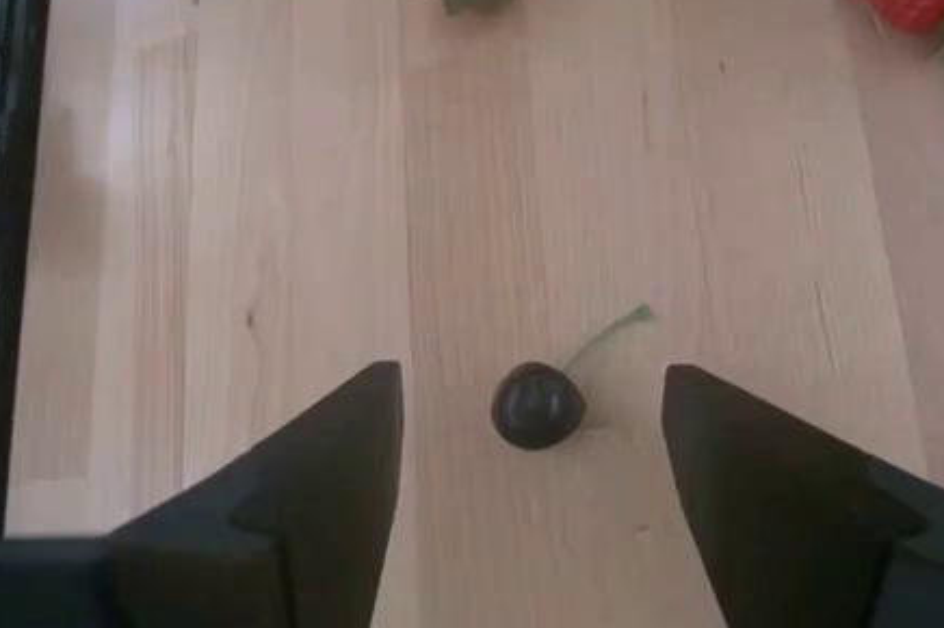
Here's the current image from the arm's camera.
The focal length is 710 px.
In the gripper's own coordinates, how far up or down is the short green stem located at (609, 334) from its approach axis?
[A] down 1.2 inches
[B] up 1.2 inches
[A] down 1.2 inches
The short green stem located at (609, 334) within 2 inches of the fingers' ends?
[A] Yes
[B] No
[B] No
